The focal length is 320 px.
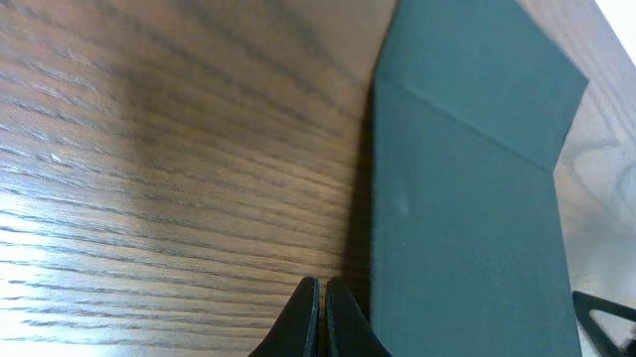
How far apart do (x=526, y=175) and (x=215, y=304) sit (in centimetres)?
22.0

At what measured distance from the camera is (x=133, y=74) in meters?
0.103

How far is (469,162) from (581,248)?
25.8cm

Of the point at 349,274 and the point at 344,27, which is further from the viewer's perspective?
the point at 349,274

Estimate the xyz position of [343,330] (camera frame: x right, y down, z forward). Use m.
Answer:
(0.004, 0.029, 0.062)

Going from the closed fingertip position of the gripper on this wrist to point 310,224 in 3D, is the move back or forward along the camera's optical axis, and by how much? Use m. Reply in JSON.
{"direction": "forward", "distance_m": 0.057}

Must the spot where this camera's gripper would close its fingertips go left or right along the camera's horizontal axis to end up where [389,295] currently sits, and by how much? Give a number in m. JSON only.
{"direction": "right", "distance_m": 0.028}

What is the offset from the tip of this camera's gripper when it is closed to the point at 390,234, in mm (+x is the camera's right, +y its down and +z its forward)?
(30, -11, 39)

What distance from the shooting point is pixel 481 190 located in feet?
0.617

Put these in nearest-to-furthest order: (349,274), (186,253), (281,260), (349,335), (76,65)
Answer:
(349,335) < (76,65) < (186,253) < (281,260) < (349,274)

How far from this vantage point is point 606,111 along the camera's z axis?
28.9cm

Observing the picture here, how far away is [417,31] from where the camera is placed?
15.6 centimetres

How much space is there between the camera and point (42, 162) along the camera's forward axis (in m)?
0.097

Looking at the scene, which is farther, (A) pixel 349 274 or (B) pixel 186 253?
(A) pixel 349 274

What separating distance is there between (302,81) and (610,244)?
17.58 inches

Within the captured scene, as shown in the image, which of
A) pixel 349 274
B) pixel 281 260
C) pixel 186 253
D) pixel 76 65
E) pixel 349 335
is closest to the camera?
pixel 349 335

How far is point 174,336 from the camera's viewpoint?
13.1cm

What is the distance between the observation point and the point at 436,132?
0.170 meters

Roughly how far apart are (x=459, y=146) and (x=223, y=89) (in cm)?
13.1

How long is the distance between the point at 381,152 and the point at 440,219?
48mm

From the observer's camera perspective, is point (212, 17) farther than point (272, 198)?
No

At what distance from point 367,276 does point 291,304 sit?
0.114m

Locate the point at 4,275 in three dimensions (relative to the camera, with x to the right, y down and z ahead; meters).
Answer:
(-0.097, 0.030, 0.098)

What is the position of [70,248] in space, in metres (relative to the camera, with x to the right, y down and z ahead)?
(-0.083, 0.023, 0.105)

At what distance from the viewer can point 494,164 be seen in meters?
0.203

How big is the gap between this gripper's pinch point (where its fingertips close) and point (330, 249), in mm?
67

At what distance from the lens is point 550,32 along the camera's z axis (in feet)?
0.708
